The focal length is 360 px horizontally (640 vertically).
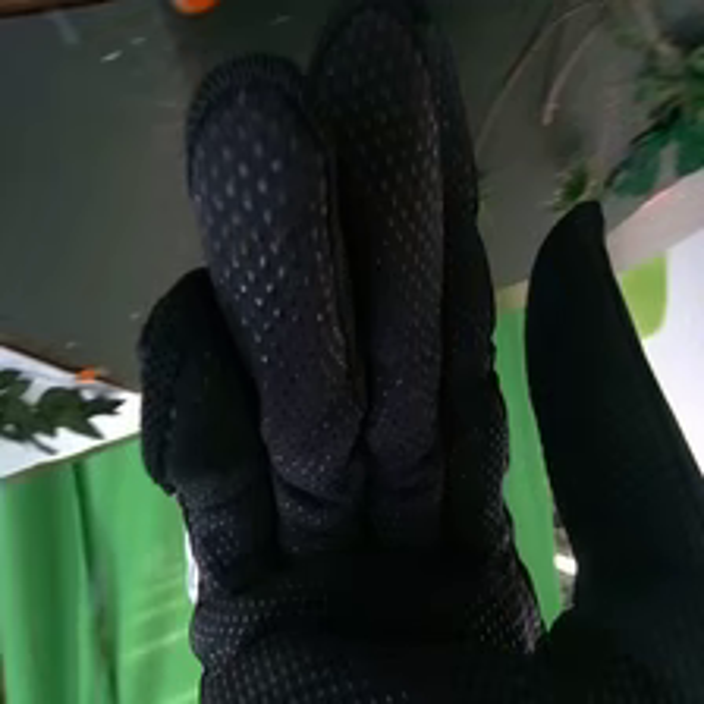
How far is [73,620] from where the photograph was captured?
1124 millimetres

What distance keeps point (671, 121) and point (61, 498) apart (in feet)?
4.960

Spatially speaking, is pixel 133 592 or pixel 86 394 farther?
pixel 133 592

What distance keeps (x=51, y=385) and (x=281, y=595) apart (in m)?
0.209

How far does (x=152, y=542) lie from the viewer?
4.052 feet

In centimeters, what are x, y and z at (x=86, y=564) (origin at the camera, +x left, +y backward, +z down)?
(89.9, -117.5, 40.4)

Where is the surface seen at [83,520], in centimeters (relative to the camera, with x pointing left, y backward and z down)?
(92.1, -119.1, 32.5)

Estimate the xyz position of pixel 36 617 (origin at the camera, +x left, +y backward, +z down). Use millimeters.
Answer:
(932, -1030, 441)

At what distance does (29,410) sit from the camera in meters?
0.214

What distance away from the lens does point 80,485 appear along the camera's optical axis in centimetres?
120.4

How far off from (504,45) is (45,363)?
0.740 feet

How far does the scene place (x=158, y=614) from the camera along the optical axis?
3.975 feet

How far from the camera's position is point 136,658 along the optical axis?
46.35 inches

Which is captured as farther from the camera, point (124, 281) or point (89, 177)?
point (124, 281)

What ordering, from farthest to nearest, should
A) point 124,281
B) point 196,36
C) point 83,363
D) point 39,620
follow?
1. point 39,620
2. point 83,363
3. point 124,281
4. point 196,36

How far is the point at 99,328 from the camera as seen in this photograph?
17.0 centimetres

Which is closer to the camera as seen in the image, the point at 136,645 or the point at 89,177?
the point at 89,177

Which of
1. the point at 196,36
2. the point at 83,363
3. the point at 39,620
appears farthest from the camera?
the point at 39,620

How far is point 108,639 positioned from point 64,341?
4.316ft

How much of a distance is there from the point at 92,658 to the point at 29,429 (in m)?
1.234

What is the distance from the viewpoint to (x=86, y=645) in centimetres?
113.9

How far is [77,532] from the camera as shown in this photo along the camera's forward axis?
3.865 feet

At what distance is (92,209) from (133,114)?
0.109ft
